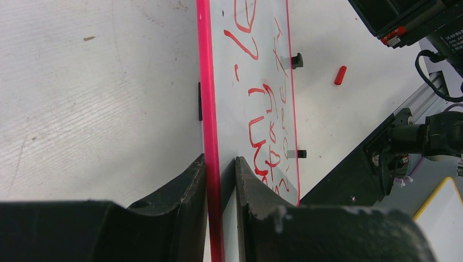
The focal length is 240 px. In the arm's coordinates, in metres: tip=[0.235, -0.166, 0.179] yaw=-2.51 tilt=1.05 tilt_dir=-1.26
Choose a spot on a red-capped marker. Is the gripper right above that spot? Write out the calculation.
Red-capped marker: at (343, 69)
Going straight down, the gripper lands at: (164, 156)
Error right in the image ≈ 0.334 m
Error up in the image ≈ 0.167 m
Image right, in the arm's axes = (cos(yaw), sin(yaw)) = (cos(-2.51), sin(-2.51)) = (-0.807, -0.590)
Image up, in the arm's axes = (-sin(yaw), cos(yaw)) = (0.590, -0.807)
Move = error right × image right + error up × image up = 0.334 × (-0.807, -0.590) + 0.167 × (0.590, -0.807) = (-0.171, -0.332) m
Goal = tip + move = (0.235, -0.166) + (-0.171, -0.332) = (0.064, -0.498) m
Distance to move = √((-0.171)² + (-0.332)²) = 0.373 m
Lined up (within 0.02 m)? 0.373 ≥ 0.02, so no
